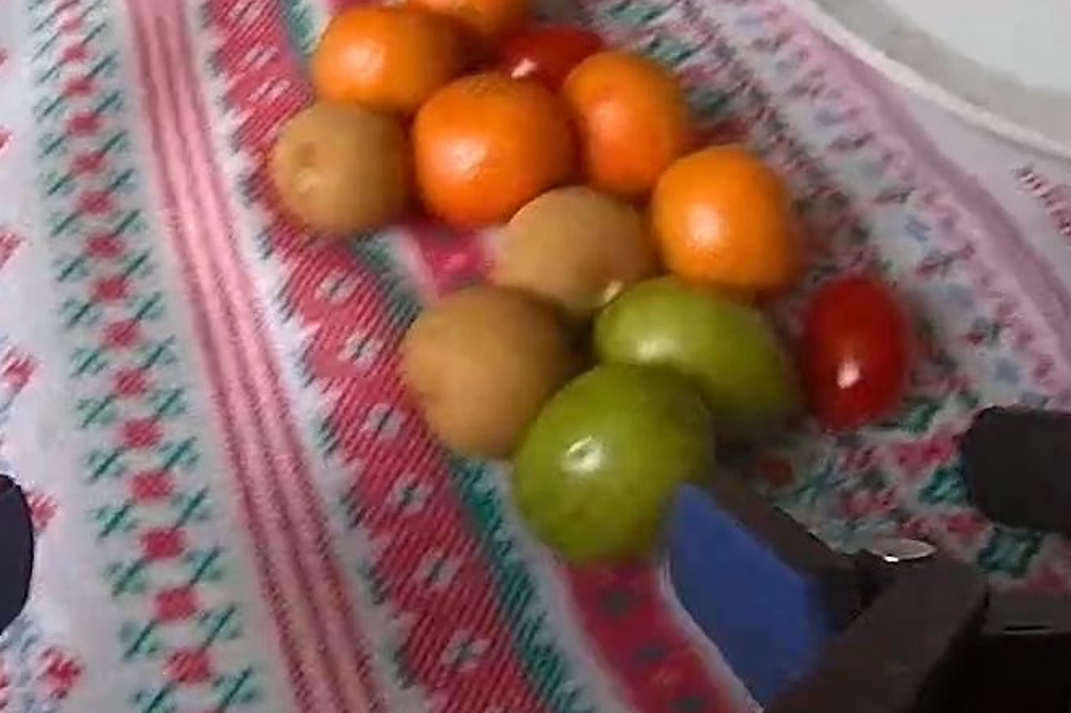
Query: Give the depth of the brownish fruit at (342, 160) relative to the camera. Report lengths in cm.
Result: 22.7 cm
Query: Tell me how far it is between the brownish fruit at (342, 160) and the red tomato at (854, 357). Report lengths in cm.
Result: 10.2 cm
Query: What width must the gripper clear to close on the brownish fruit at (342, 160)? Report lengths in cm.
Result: 2.6 cm
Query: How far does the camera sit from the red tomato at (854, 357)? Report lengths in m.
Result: 0.204 m
